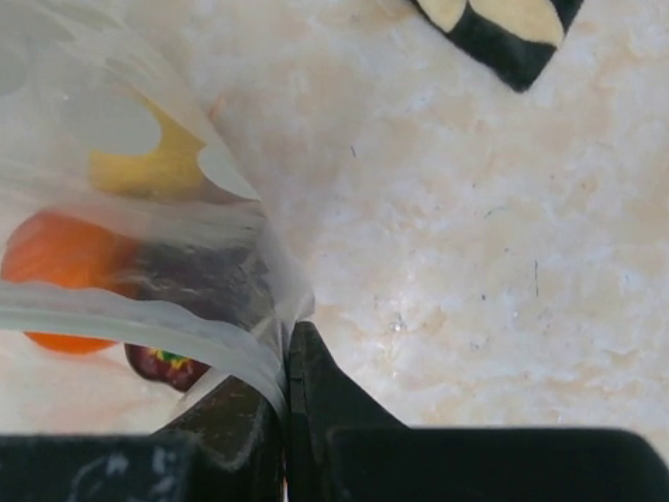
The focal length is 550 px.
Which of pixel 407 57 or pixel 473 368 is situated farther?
pixel 473 368

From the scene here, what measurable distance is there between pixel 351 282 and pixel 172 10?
0.20 meters

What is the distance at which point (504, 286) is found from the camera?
381mm

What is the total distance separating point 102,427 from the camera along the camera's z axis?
35.6 centimetres

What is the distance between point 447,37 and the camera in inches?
13.71

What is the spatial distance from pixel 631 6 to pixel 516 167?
129 mm

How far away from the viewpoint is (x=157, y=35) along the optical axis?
1.088ft

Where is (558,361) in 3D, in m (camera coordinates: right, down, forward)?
(0.156, 0.077, 0.393)

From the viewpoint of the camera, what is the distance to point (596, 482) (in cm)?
3.3

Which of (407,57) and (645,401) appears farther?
(645,401)

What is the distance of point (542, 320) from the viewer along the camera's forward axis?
0.39m

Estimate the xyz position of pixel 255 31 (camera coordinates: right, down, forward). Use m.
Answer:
(-0.049, -0.136, 0.339)

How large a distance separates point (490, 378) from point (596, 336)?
8.1 centimetres

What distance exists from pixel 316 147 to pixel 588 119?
18.3 cm

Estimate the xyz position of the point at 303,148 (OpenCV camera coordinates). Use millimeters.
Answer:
(-20, -65, 352)

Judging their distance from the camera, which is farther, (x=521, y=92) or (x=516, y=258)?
(x=516, y=258)

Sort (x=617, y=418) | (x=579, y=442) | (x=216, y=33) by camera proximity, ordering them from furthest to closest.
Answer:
(x=617, y=418) > (x=216, y=33) > (x=579, y=442)

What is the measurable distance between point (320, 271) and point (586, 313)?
0.620 ft

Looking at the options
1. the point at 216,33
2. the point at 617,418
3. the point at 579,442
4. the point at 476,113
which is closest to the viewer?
the point at 579,442

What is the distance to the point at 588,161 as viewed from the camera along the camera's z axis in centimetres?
37.8

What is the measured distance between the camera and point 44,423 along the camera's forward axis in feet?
1.15

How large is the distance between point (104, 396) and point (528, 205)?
309 millimetres

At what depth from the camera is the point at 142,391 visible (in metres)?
0.36
